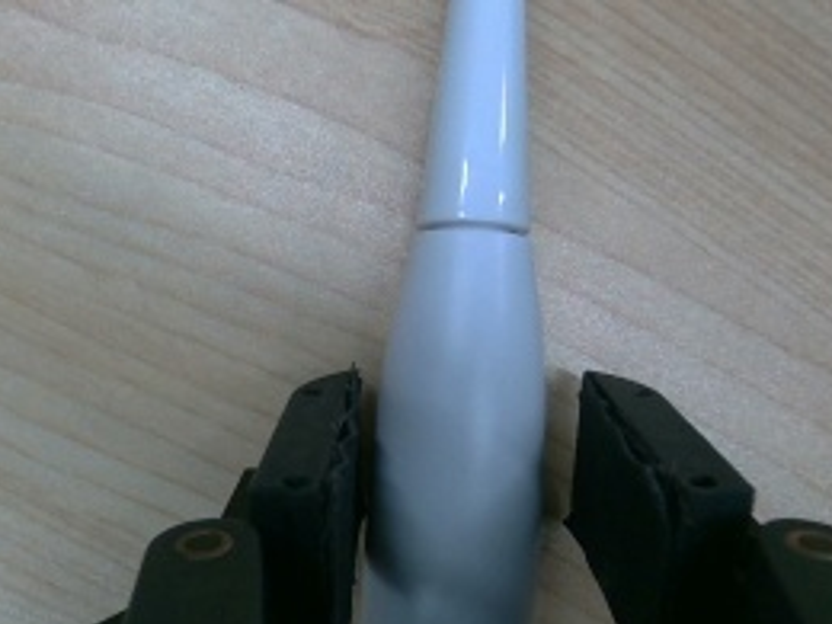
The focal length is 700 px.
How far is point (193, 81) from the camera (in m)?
0.107
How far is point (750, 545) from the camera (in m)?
0.067
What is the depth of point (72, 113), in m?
0.106
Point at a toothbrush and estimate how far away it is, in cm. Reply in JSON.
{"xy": [452, 536], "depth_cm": 8.1}
